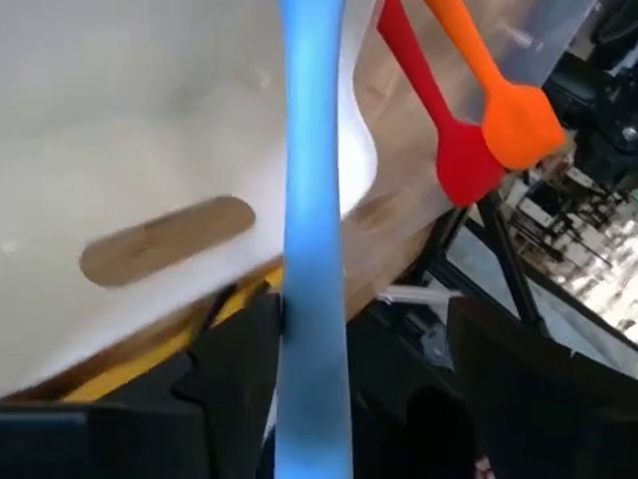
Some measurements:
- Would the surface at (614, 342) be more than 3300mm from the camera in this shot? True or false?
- false
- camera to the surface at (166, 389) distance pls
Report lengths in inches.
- 2.4in
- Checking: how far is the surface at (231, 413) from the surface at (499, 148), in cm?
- 23.2cm
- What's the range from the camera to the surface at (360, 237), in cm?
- 46.8cm
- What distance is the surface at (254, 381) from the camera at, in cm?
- 8.1cm
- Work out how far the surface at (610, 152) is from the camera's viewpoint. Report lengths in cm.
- 38.6cm
